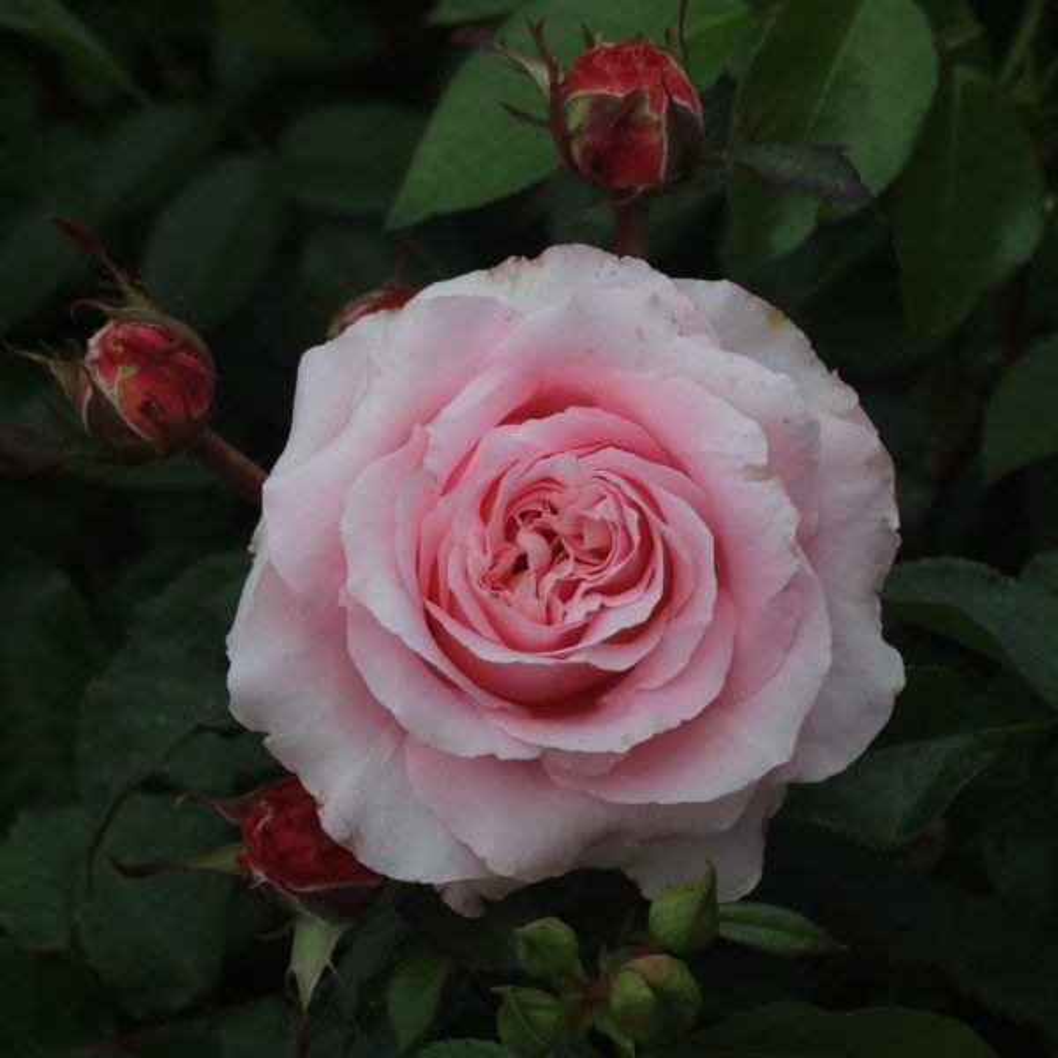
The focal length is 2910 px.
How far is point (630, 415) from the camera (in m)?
0.392
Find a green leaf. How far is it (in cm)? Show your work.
Position in the image: (833, 1035)
Endpoints: (660, 1057), (977, 1035)
Size in the image = √((977 - 660)² + (1057 - 1035)²) = 318 px
Physical size ≈ 4.3 cm
Distance from the camera = focal length × physical size / size in the image = 2910 × 4.3 / 318 = 39.3 cm
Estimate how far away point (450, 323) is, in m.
0.389
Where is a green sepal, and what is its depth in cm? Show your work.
Position in the image: (312, 953)
Endpoints: (302, 1011), (321, 919)
Size in the image = √((321 - 302)² + (1011 - 919)²) = 94 px
Physical size ≈ 1.3 cm
Distance from the camera = focal length × physical size / size in the image = 2910 × 1.3 / 94 = 40.2 cm
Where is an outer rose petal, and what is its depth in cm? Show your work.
Position in the image: (335, 736)
Endpoints: (244, 595), (431, 880)
Size in the image = √((431 - 244)² + (880 - 595)²) = 341 px
Physical size ≈ 4.5 cm
Distance from the camera = focal length × physical size / size in the image = 2910 × 4.5 / 341 = 38.4 cm
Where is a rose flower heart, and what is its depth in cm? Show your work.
Position in the image: (568, 581)
Endpoints: (267, 739), (864, 417)
Size in the image = √((864 - 267)² + (739 - 417)²) = 678 px
Physical size ≈ 9.0 cm
Distance from the camera = focal length × physical size / size in the image = 2910 × 9.0 / 678 = 38.6 cm
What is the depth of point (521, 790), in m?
0.383
